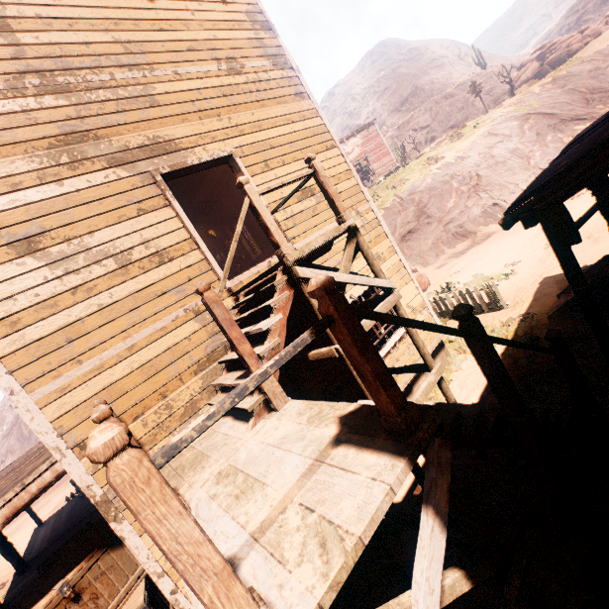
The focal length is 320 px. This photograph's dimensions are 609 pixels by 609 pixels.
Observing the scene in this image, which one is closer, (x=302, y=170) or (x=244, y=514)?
(x=244, y=514)

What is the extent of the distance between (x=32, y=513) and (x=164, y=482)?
18.3 m

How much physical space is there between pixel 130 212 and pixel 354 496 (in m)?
5.19

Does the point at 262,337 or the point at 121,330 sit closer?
the point at 121,330

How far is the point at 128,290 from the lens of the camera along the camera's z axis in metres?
4.85

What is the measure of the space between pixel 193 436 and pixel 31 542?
17.1 m

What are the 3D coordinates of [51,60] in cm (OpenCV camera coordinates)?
(-394, -380, 498)

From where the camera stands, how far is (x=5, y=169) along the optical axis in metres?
4.35

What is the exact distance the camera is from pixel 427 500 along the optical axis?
2.01 meters

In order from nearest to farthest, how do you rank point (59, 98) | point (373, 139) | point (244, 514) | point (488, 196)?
point (244, 514), point (59, 98), point (488, 196), point (373, 139)

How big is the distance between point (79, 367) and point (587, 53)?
46.0m

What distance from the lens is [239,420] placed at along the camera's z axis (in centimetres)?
409

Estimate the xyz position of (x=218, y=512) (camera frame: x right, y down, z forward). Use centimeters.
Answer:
(-67, 163, 248)

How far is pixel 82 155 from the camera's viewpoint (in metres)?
4.91

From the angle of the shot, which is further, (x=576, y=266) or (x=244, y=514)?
(x=576, y=266)

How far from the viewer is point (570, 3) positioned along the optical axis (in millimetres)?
72668

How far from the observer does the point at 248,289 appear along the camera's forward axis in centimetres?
543

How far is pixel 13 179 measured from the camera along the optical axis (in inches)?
173

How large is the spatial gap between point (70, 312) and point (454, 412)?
4890mm

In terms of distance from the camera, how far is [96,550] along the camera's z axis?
180 inches

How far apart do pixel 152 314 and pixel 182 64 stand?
16.4ft

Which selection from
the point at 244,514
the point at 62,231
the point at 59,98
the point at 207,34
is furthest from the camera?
the point at 207,34

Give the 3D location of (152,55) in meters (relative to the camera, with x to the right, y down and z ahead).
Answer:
(-2.83, -4.62, 5.92)
